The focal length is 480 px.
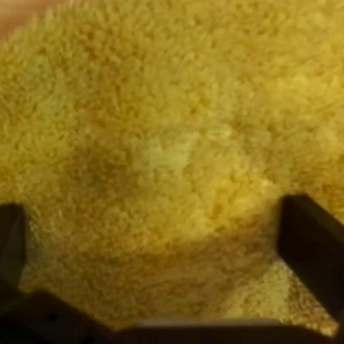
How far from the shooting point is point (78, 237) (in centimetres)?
15.0

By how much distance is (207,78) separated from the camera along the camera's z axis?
0.145 m

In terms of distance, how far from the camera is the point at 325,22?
0.150 metres

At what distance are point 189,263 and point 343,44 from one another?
80 millimetres

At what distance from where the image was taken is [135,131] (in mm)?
143

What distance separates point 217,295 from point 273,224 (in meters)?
0.030

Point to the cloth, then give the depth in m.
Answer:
(113,89), 0.139 m

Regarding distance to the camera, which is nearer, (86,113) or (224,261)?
(86,113)

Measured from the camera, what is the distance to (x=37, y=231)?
5.80 inches

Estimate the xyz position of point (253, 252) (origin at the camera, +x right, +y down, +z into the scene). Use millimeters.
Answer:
(26, 26, 166)

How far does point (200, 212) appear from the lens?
15.6 centimetres

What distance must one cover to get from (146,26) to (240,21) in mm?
27

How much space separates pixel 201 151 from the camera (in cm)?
15.1

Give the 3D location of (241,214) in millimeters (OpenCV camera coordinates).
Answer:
(21, 13, 161)

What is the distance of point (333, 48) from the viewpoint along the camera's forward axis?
0.153m

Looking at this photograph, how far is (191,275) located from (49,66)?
0.265 ft

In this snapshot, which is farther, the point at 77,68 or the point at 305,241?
the point at 305,241
